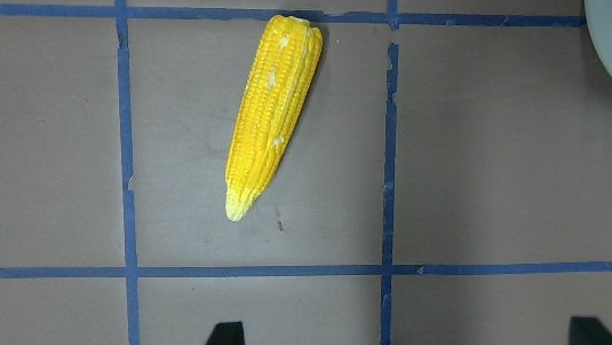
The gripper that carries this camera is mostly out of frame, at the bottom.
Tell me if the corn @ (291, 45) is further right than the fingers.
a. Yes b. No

b

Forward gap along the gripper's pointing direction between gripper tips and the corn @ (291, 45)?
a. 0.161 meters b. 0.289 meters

b

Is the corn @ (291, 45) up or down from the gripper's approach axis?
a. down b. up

b

